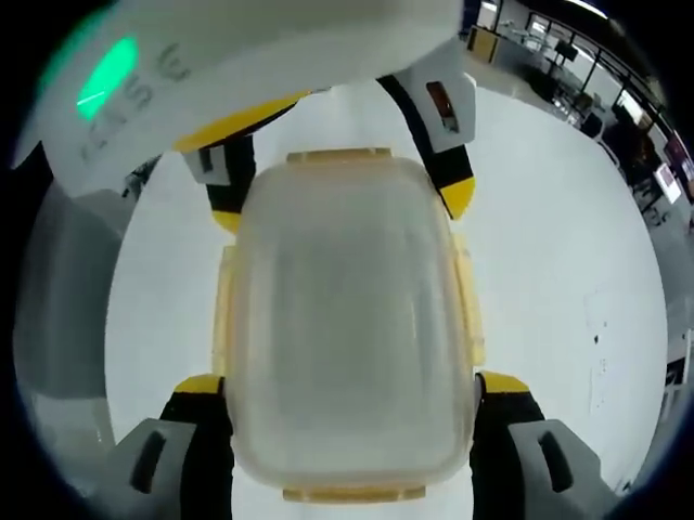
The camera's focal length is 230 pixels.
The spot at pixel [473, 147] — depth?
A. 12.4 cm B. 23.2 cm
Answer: B
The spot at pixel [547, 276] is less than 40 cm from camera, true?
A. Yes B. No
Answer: A
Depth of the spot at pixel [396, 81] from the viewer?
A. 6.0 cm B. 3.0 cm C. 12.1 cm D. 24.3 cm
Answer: A
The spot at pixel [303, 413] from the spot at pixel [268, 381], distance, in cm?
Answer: 1.9 cm
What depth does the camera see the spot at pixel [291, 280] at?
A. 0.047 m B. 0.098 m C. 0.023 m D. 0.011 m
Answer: B
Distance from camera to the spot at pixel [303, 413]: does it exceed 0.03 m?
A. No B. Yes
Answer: B
